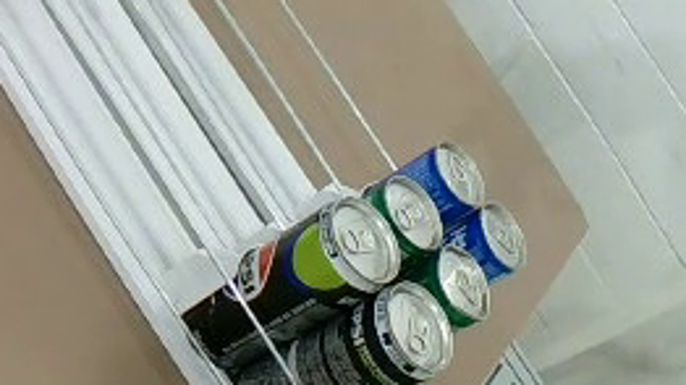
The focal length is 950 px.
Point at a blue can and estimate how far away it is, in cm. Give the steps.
Pixel: (490, 231)
Opposite edges: (468, 218), (516, 266)
Size in pixels = sqrt((516 - 468)^2 + (266 - 218)^2) = 68 px
Actual size: about 4.7 cm
Distance = focal length * actual size / size in pixels = 950 * 4.7 / 68 = 65.7 cm
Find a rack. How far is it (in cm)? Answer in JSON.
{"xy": [181, 153], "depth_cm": 65.9}
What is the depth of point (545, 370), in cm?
226.3
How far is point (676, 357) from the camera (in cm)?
206.9
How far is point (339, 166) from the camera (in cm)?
80.4
